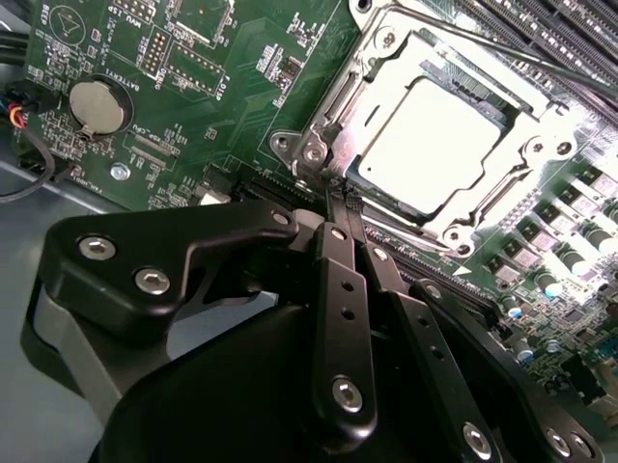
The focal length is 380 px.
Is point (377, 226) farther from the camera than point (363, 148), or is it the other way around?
Point (377, 226).
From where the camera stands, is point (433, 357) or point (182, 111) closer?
Point (433, 357).
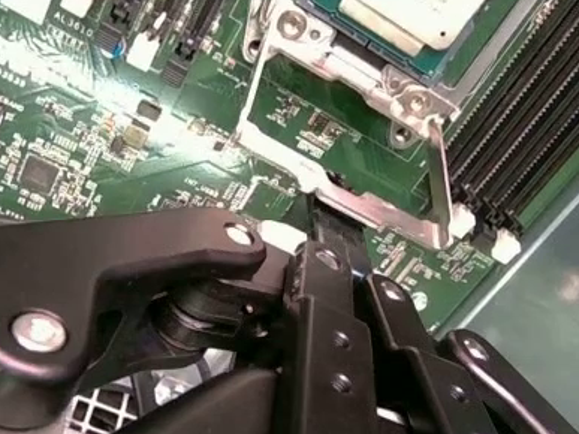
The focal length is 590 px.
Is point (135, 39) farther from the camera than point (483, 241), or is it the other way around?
Point (483, 241).
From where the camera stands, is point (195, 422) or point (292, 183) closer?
Point (195, 422).
